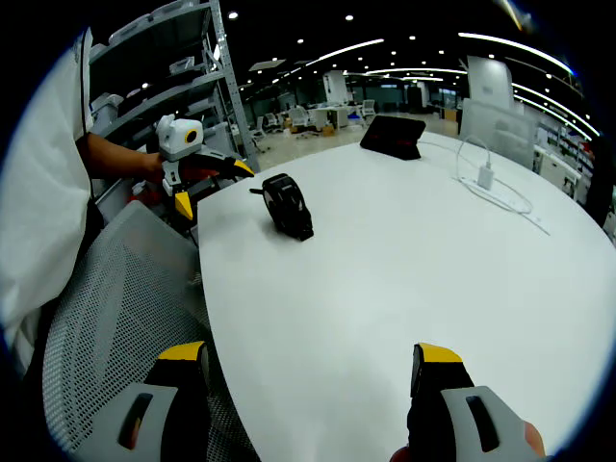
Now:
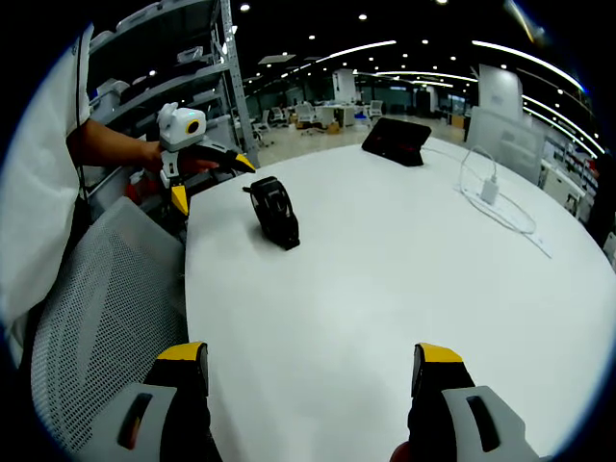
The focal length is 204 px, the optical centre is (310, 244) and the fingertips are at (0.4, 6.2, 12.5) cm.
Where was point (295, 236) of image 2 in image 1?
[309, 227]
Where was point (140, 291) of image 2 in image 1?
[156, 290]
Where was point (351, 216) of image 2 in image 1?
[359, 207]
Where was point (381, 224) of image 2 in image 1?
[387, 213]
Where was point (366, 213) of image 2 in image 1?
[372, 204]
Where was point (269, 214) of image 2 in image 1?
[284, 207]
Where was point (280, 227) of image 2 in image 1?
[294, 220]
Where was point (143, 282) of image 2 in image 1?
[159, 282]
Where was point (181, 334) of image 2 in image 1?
[200, 333]
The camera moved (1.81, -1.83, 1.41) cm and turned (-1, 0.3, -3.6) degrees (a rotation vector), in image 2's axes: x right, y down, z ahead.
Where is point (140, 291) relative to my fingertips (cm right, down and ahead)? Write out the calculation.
In image 1: (156, 290)
Lens distortion: too large to triangulate
Estimated depth ≈ 19.3 cm
Right of the camera ≈ -22.5 cm
Down from the camera ≈ 6.2 cm
From the fingertips = (right, down, depth) − fingertips = (-22.5, 6.2, 19.3) − (0.4, 6.2, 12.5) = (-22.9, 0.0, 6.8) cm
Is that point where the fingertips would close? no
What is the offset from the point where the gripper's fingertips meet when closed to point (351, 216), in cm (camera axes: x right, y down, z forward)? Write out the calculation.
In image 1: (359, 207)
Lens distortion: small
With the camera's turn undone = (359, 207) rotated by (1, -0.3, 3.6) degrees = (360, 206)
Parallax in y = 206 − 216 = -10 px
Pixels from centre = 206 − 244 = -38 px
Depth = (focal length × move down − pixels from centre × move ahead) ÷ parallax = (204 × (-1.83) − (-38) × 1.41) ÷ (-10) = (-373.32 − (-53.58)) ÷ (-10) = -319.74 ÷ (-10) = 32.0 cm
Right of the camera ≈ 6.5 cm
Down from the camera ≈ -4.5 cm
From the fingertips = (right, down, depth) − fingertips = (6.5, -4.5, 32.0) − (0.4, 6.2, 12.5) = (6.1, -10.7, 19.5) cm
Is that point where the fingertips would close? no
